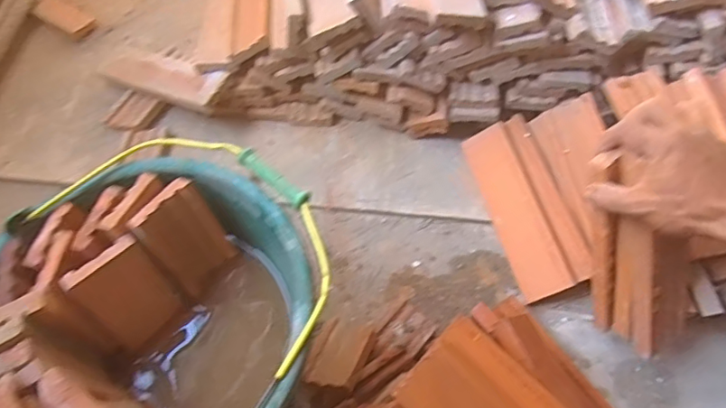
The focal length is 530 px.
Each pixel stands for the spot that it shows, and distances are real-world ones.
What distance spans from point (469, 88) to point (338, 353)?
0.39 meters

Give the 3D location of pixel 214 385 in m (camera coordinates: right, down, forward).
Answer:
(-0.141, 0.173, 0.503)

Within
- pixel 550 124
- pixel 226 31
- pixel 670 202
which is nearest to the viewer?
pixel 670 202

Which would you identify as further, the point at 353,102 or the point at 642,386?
the point at 353,102

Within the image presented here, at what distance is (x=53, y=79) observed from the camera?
32.60 inches

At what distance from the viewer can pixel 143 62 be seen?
2.563ft

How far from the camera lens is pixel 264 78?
2.446 ft

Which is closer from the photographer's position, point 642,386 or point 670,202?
point 670,202

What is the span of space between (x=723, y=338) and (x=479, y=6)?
49.2 centimetres

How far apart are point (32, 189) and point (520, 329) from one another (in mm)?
669

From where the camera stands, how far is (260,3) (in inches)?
29.14

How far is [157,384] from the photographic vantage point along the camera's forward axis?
48.4cm

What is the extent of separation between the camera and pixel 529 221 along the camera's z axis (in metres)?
0.66

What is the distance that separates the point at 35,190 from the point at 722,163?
2.644 ft

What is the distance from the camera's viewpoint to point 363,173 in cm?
74.8

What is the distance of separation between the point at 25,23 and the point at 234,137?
409 mm

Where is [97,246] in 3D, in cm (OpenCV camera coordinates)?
(-22.9, 3.7, 45.8)

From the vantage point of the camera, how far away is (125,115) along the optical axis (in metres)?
0.78

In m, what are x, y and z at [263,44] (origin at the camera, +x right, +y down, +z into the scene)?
(-0.131, -0.209, 0.696)

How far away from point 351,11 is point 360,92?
0.12m

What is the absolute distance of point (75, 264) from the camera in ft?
1.47

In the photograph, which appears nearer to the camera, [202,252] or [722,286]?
[202,252]

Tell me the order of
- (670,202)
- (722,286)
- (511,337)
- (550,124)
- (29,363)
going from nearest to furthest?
(29,363), (670,202), (511,337), (722,286), (550,124)
